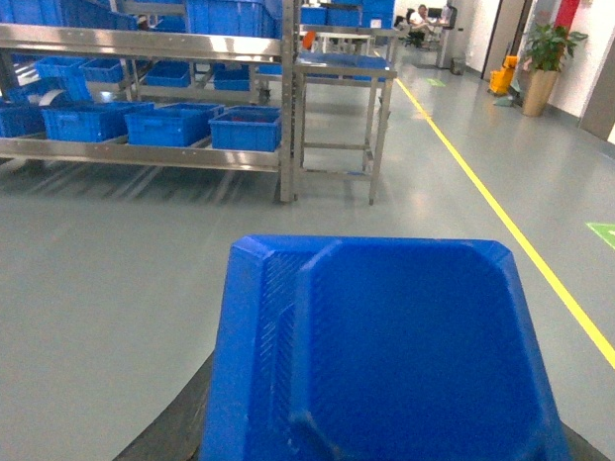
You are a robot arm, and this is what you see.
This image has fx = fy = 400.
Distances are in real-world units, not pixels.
Measured point to point, the point at 80,20 and the point at 500,271 are 2.44 m apart.
The camera's distance to the point at 436,245 comes out to 0.07 m.
The distance from the point at 214,145 to the point at 282,126 is 0.38 m.
By my estimate, the point at 214,145 is 2.12 m from the camera.
The point at 271,145 and the point at 269,46 are 0.49 m apart.
The point at 282,126 lies at roughly 2.16 m from the camera.
Looking through the camera, the point at 80,20 is about 1.97 m away.
From the lens, the point at 269,46 is about 1.83 m away.
